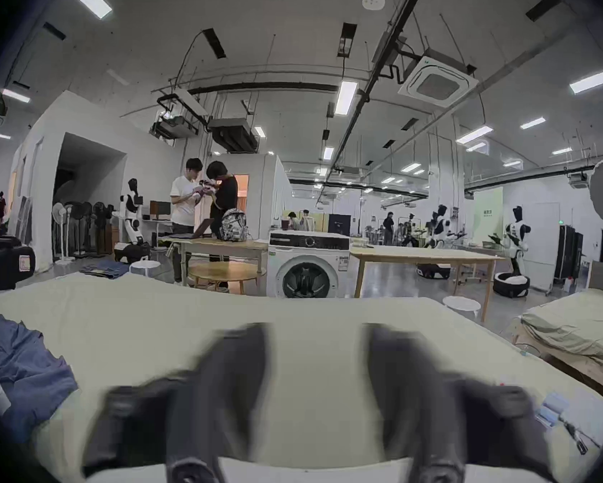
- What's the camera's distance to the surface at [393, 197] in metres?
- Depth: 7.56 m.
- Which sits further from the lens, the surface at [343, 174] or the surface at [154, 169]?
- The surface at [343, 174], I'd say.
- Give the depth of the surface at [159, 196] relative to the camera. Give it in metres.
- I'd say 4.95 m.
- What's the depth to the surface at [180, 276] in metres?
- The camera is 2.26 m from the surface at [180, 276].
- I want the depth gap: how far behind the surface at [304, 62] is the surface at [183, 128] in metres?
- 1.18 m farther.
